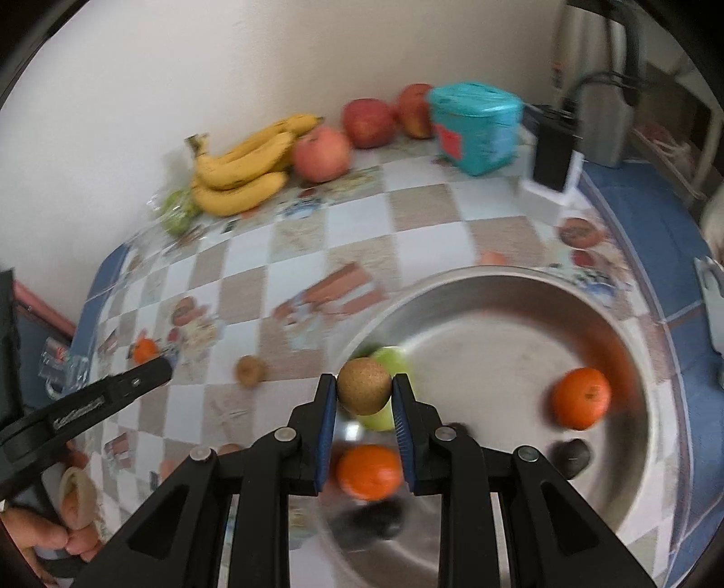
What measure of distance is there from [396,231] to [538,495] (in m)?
0.236

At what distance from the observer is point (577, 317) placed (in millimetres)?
149

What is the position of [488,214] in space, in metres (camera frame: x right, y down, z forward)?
(0.121, -0.091, 0.231)

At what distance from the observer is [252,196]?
324 mm

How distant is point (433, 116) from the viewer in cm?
24.0

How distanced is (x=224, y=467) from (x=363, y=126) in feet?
1.202

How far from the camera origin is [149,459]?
0.717 ft

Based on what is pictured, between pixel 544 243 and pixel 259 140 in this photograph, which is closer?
pixel 544 243

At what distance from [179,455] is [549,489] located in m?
0.303

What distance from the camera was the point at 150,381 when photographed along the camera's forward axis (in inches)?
5.54

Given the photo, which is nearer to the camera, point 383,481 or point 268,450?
point 268,450

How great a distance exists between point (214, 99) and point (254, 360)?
0.426 meters

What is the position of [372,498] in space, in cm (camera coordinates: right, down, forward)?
(0.7, 11.3, 14.0)

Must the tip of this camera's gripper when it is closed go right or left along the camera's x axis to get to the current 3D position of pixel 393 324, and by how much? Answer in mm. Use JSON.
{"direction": "right", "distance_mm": 21}

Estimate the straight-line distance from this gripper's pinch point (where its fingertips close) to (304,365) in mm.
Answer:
101

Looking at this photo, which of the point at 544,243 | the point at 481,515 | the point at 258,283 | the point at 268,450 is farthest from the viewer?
the point at 258,283

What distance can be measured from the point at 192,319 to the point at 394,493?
0.283 meters

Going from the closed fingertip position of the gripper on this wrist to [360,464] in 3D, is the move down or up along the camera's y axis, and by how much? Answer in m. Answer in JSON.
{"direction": "down", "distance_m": 0.053}

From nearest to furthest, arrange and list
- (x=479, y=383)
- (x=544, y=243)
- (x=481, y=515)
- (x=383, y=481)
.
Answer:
(x=481, y=515) < (x=383, y=481) < (x=479, y=383) < (x=544, y=243)

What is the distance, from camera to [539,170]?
0.183 meters

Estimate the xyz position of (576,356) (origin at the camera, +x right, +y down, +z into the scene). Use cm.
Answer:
(15.4, 3.2, 15.3)

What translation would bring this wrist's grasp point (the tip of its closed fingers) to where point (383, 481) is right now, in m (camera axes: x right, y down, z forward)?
(0.012, 0.063, 0.010)

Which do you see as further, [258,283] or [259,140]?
[259,140]

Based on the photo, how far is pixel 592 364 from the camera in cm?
14.3

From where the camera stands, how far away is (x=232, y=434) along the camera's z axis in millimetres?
209

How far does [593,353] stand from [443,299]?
0.122 metres

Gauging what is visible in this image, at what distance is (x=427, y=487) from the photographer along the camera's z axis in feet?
0.218
